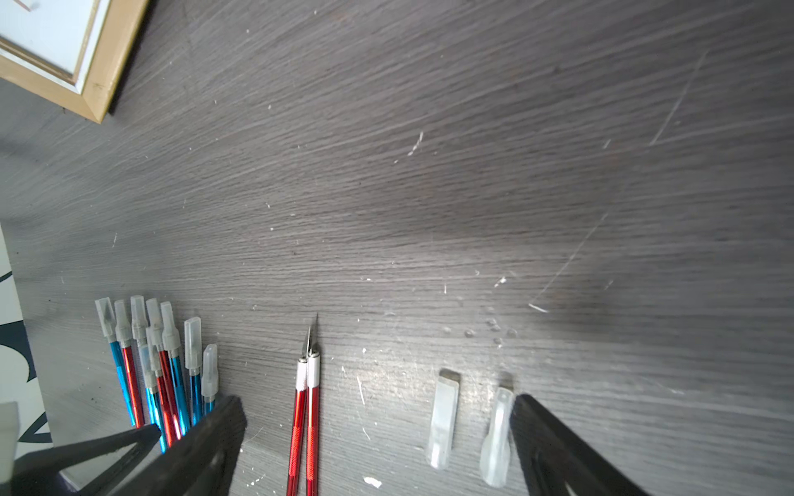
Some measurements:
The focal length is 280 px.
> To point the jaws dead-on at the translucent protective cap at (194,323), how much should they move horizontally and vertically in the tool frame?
left 17.0 centimetres, down 7.7 centimetres
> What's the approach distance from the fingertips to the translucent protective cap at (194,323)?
~13.0 centimetres
